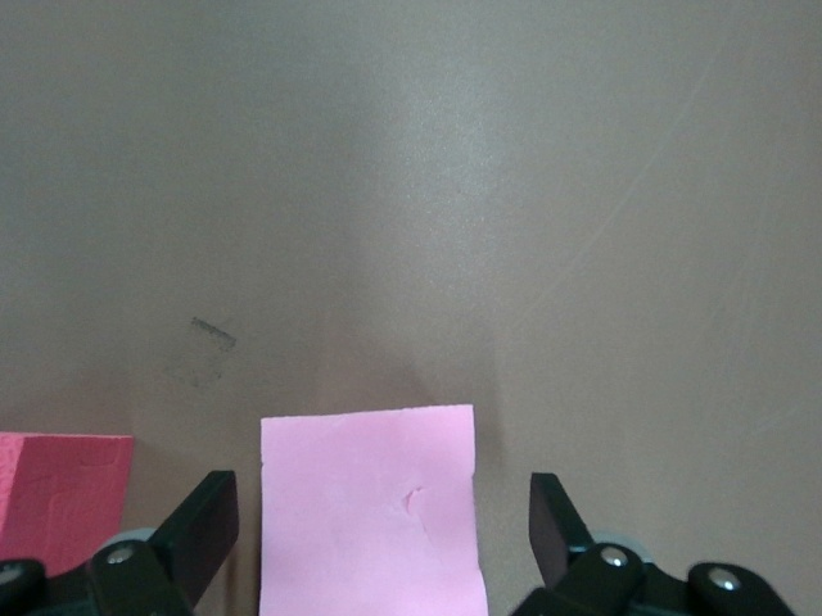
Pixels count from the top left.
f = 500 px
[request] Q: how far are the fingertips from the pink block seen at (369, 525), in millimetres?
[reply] 15
